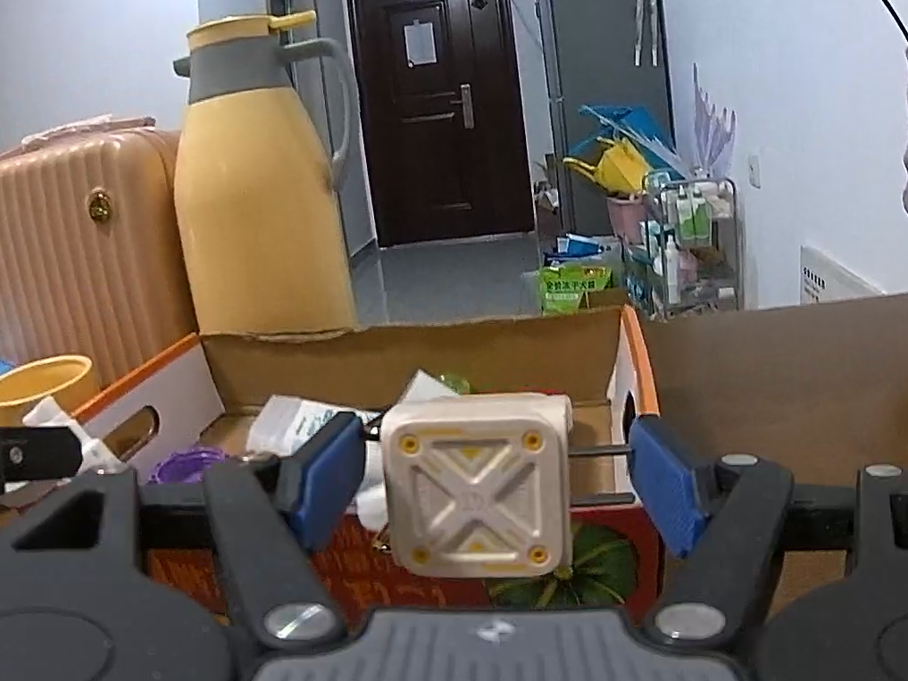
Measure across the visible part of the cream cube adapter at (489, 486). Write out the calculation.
Physical size: about 3.7 cm
Edges: (382, 486), (570, 486)
Size in the image = 570 - 382 = 188 px
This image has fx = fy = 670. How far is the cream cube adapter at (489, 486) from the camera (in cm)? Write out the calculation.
Depth = focal length * physical size / size in the image = 670 * 3.7 / 188 = 13.2 cm
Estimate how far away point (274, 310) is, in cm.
50.0
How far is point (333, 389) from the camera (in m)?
0.469
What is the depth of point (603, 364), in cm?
43.7
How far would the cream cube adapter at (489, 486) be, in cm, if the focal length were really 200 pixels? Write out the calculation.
Depth = focal length * physical size / size in the image = 200 * 3.7 / 188 = 3.9 cm
